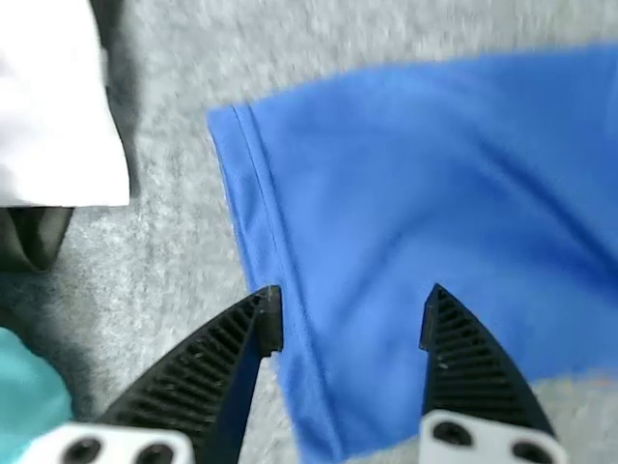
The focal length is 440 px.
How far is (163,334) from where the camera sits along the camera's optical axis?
204 millimetres

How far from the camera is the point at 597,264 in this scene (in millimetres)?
195

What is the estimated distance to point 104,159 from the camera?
7.28 inches

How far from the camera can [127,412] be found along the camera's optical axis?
82 millimetres

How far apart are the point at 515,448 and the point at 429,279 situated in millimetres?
131

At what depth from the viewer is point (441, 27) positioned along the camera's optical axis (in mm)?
188

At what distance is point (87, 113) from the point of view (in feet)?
0.580

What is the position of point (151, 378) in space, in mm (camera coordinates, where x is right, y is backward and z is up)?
(-31, -93, -32)

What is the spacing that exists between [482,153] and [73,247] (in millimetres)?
186

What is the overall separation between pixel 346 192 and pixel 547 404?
0.138 m

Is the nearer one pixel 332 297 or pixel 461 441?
pixel 461 441

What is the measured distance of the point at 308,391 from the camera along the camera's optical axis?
20.4 centimetres

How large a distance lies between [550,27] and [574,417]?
0.583 ft

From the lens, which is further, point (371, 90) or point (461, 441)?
point (371, 90)

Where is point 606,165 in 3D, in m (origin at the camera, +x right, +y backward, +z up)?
(0.134, -0.191, 0.027)

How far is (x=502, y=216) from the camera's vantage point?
194mm

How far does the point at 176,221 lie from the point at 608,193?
0.627 ft

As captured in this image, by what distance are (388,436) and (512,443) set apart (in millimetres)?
149

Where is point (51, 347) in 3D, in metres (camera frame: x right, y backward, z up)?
(-0.115, -0.206, -0.056)

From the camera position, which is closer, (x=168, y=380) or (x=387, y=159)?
(x=168, y=380)

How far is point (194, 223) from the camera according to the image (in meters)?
0.198
